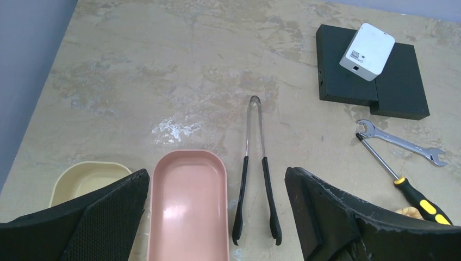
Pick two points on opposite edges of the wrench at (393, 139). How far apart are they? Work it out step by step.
Real span ~ 14.3 cm
Opposite edges: (364, 128), (438, 157)
Apparent span = sqrt((438 - 364)**2 + (157 - 128)**2) = 79 px
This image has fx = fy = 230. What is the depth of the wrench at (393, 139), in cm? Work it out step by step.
Depth = focal length * real span / apparent span = 230 * 14.3 / 79 = 41.6 cm
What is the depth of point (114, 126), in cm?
37.1
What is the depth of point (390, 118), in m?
0.437
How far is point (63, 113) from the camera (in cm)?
36.8
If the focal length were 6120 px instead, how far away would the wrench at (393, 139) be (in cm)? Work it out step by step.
Depth = focal length * real span / apparent span = 6120 * 14.3 / 79 = 1107.8 cm
